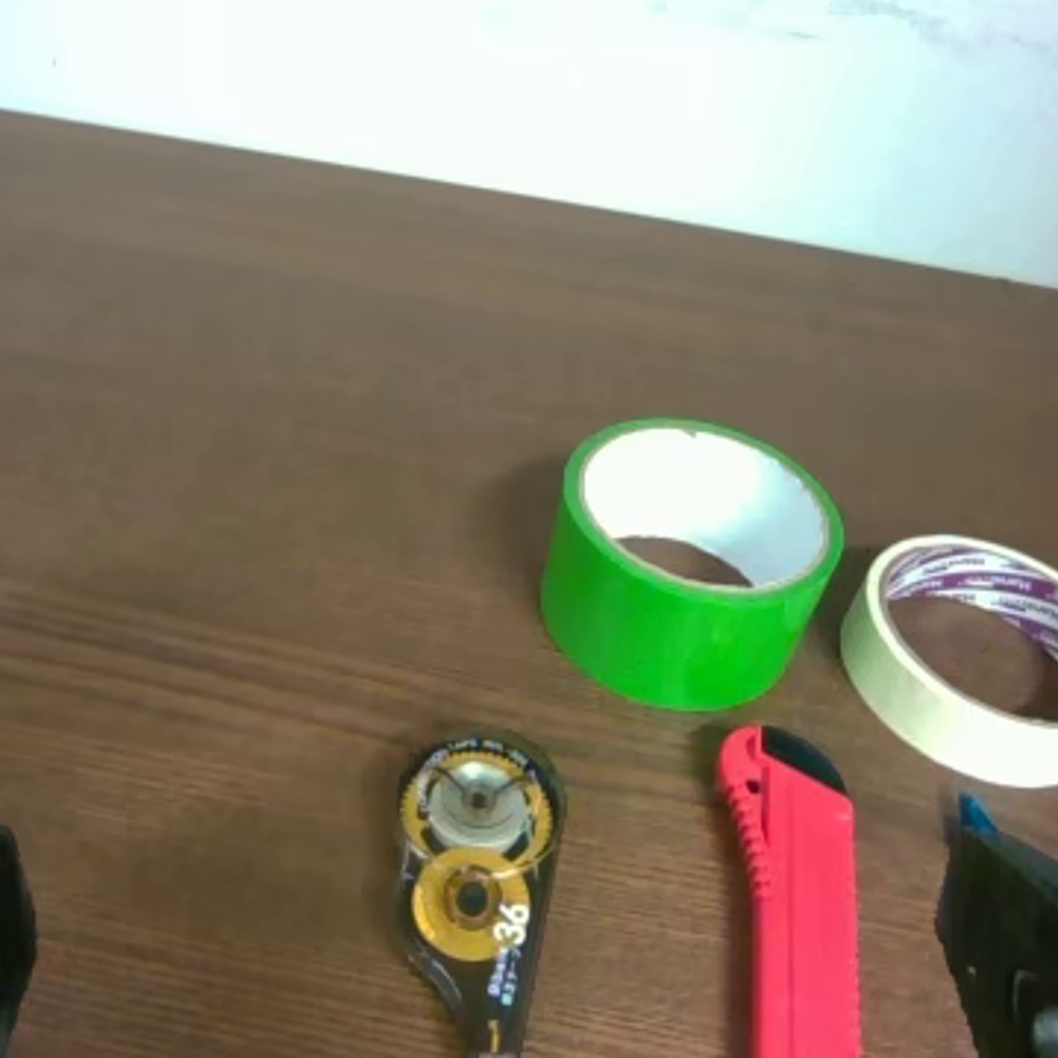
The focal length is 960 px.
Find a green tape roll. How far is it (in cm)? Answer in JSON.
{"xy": [683, 642], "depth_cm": 28.1}
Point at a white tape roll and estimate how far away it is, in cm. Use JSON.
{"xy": [1015, 750], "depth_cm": 28.4}
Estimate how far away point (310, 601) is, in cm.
31.6
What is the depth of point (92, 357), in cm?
40.7
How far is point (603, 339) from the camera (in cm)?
47.2
